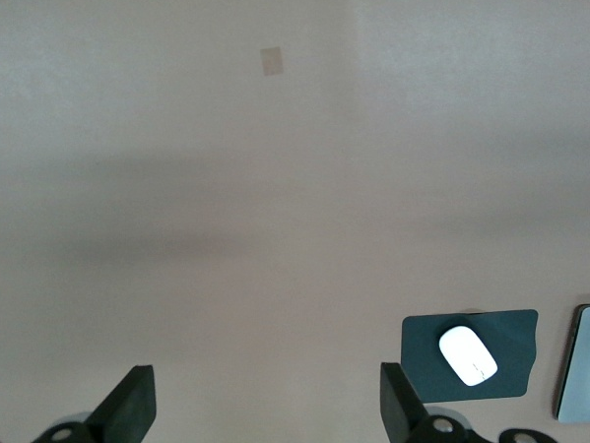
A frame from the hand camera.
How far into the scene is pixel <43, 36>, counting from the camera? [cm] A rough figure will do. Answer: Approximately 44 centimeters.
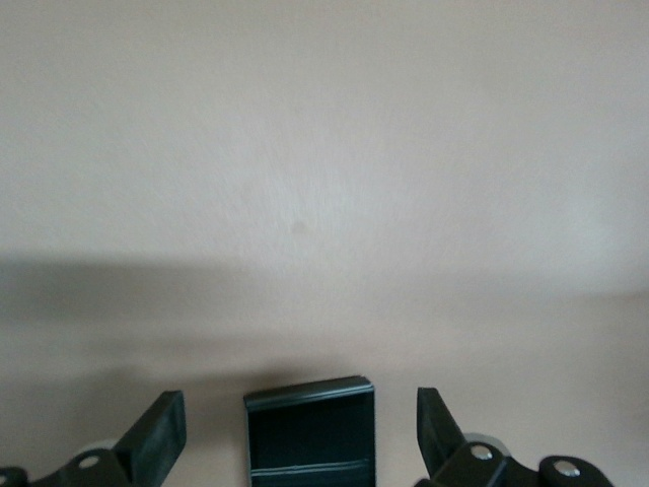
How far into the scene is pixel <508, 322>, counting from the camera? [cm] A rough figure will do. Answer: Approximately 27 centimeters.
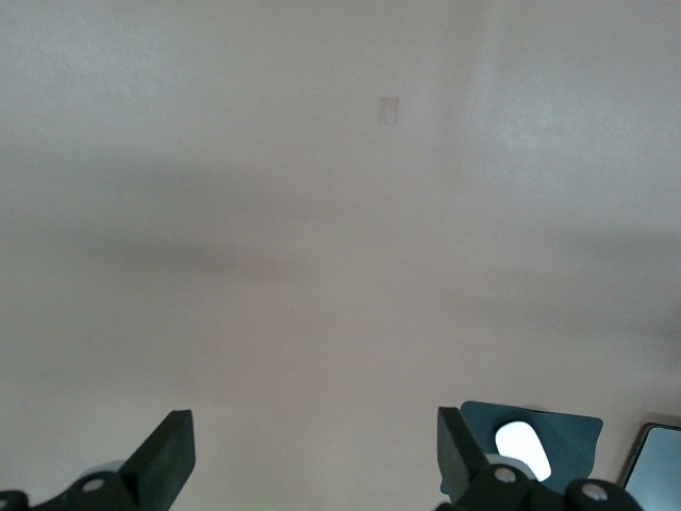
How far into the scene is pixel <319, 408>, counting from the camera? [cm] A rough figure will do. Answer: Approximately 57 centimeters.
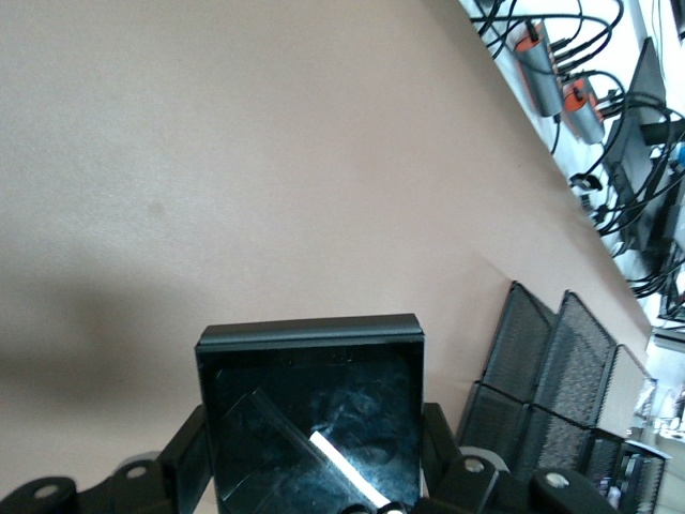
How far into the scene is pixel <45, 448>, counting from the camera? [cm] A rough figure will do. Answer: Approximately 22 centimeters.
